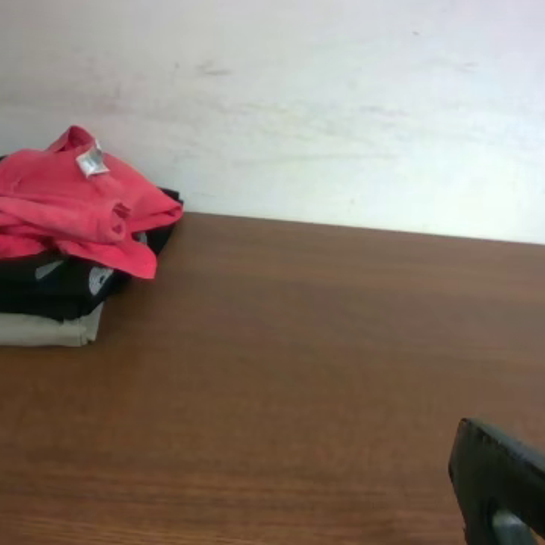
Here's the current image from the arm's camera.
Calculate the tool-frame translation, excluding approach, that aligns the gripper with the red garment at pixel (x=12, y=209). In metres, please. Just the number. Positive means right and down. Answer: [-0.167, 0.056]
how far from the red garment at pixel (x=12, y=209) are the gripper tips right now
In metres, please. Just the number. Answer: 0.357
